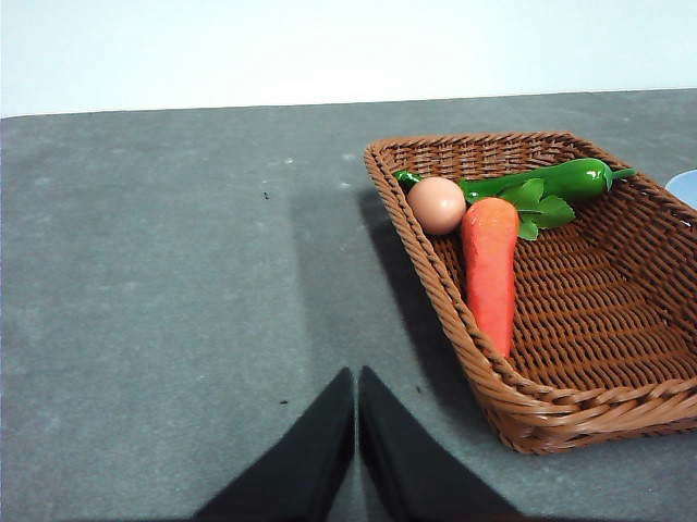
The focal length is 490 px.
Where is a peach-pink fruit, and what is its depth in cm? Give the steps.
Pixel: (438, 202)
Edge pixels: (423, 178), (455, 229)
Apparent size = sqrt((455 - 423)^2 + (229 - 178)^2) = 60 px
True size ≈ 4.7 cm
Depth = focal length * true size / apparent size = 490 * 4.7 / 60 = 38.4 cm
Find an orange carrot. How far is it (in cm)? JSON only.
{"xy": [492, 262], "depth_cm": 30.4}
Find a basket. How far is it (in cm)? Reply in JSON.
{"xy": [472, 346], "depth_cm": 21.1}
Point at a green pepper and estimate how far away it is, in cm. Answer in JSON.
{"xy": [548, 178], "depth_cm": 38.1}
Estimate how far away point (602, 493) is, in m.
0.22
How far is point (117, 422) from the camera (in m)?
0.25
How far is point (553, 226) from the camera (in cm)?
38.3
